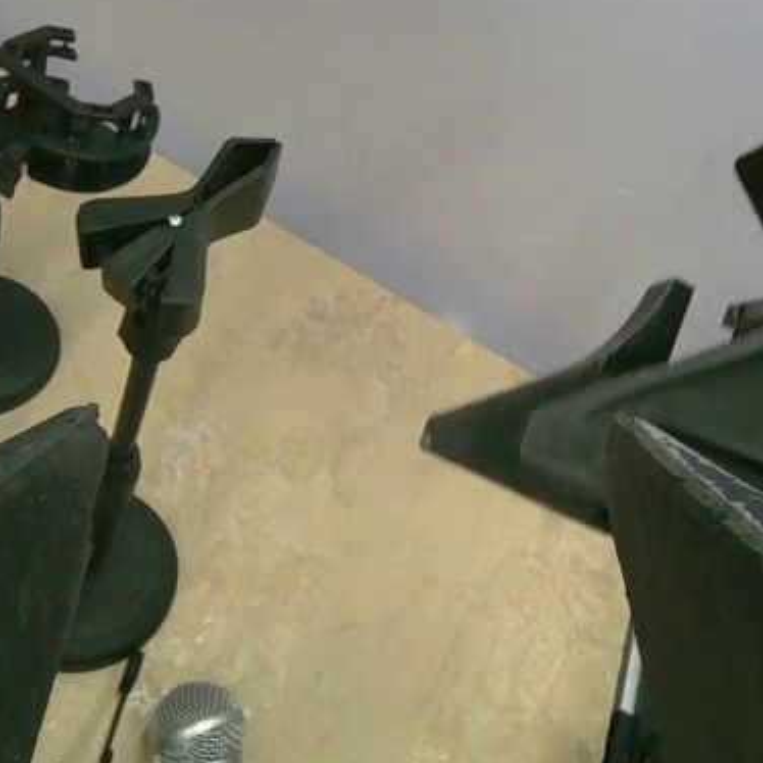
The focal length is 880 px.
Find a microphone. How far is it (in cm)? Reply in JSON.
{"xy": [200, 717], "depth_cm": 49.1}
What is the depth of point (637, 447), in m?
0.13
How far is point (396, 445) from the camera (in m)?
0.66
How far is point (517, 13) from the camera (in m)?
0.61
